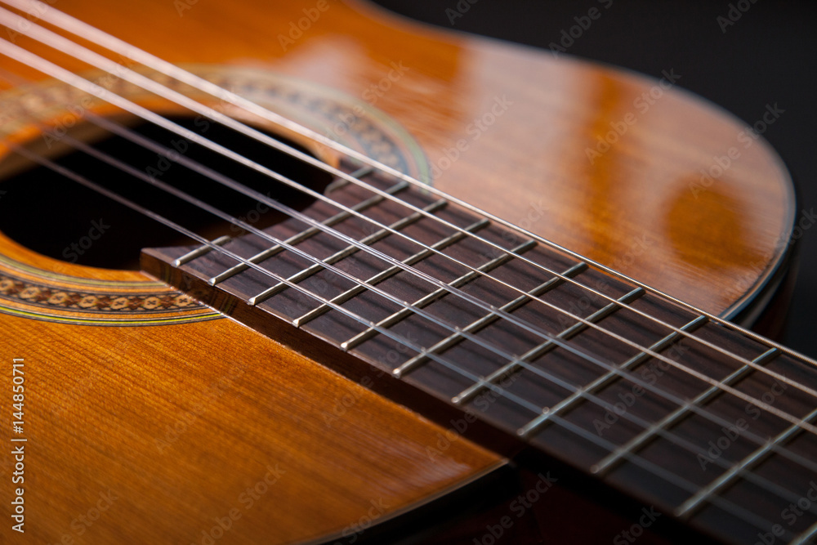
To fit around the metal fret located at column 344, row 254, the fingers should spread 2 mm.
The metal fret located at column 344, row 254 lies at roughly 283 mm from the camera.
